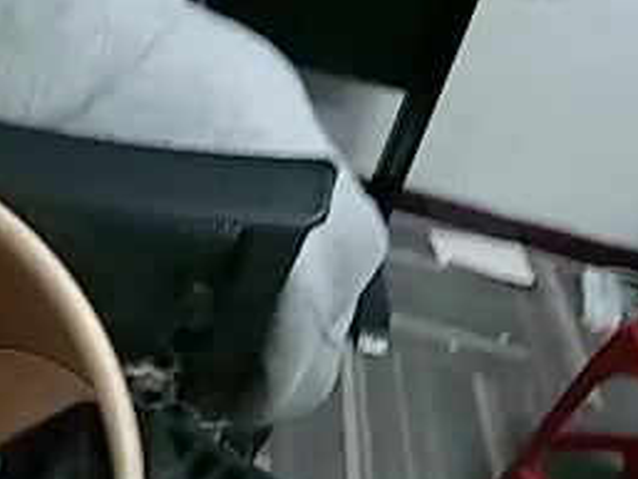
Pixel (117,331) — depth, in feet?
1.9

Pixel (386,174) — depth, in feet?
5.9

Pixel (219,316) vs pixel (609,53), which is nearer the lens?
pixel (219,316)

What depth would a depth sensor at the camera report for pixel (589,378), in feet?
4.5

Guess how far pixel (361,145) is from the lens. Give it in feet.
6.2

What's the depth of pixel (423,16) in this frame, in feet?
5.1

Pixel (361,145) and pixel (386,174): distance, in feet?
0.4

